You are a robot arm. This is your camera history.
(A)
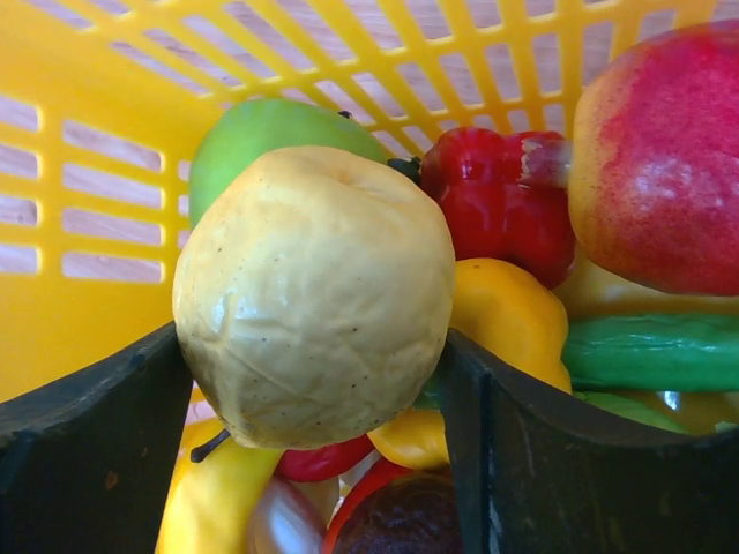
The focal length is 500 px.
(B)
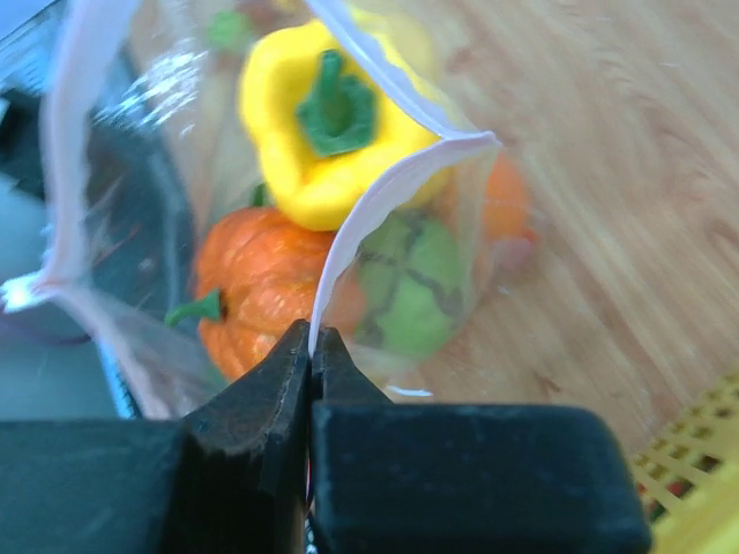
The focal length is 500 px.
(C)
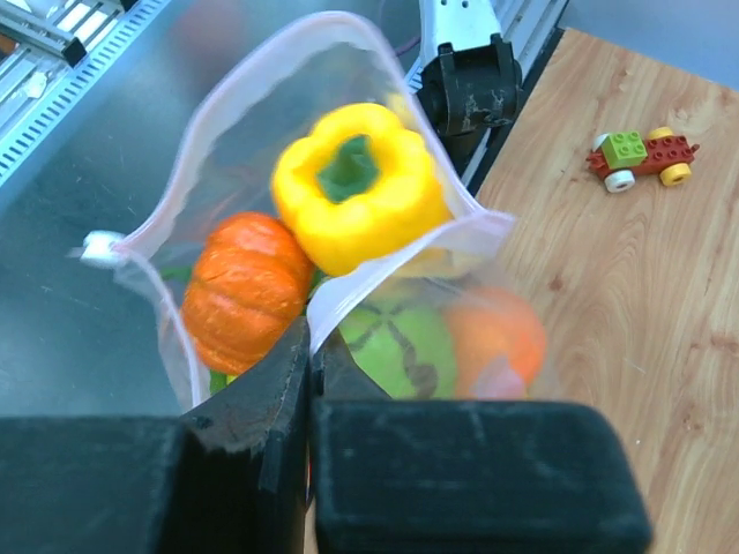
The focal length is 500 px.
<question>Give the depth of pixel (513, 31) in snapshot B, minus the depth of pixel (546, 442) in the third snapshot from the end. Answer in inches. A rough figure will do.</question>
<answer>14</answer>
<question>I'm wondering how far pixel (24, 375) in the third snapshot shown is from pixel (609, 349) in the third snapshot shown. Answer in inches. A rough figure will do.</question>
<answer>23</answer>
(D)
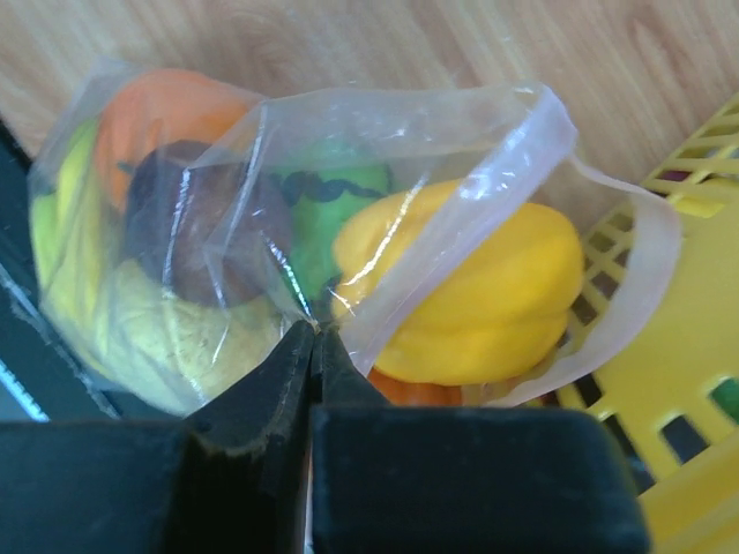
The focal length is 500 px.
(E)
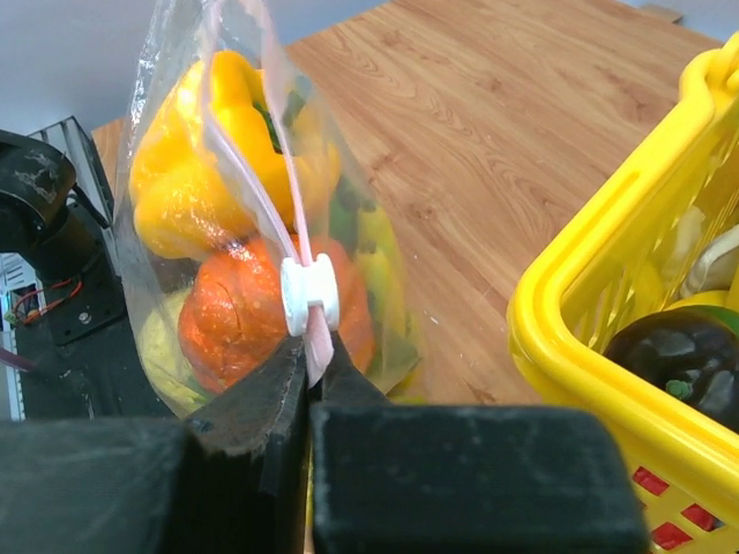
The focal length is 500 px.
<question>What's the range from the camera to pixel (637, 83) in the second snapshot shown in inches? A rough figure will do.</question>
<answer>16</answer>
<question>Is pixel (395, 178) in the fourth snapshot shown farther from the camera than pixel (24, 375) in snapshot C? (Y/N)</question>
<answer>N</answer>
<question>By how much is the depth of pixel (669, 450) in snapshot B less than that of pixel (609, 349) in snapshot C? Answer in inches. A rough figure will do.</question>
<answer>9</answer>
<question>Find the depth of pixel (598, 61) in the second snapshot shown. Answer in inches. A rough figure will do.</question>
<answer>16</answer>
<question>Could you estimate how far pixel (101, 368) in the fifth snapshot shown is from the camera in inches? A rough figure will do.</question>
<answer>17</answer>
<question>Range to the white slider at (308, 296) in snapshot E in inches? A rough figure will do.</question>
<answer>5</answer>
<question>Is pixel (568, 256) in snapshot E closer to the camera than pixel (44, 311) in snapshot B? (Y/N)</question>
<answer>Y</answer>
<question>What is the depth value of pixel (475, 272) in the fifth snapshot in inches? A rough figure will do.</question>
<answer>17</answer>
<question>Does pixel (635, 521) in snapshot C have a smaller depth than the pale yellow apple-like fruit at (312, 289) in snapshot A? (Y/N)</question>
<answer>Y</answer>
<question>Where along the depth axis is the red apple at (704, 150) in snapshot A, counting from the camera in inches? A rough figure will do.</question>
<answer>5</answer>
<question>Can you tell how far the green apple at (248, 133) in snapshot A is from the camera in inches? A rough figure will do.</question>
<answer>7</answer>
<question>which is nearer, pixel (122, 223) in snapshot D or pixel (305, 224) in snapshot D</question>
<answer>pixel (305, 224) in snapshot D</answer>
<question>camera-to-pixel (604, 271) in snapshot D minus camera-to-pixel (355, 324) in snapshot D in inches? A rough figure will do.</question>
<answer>3</answer>
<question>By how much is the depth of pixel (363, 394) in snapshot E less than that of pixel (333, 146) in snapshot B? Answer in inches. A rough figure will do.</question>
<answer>3</answer>
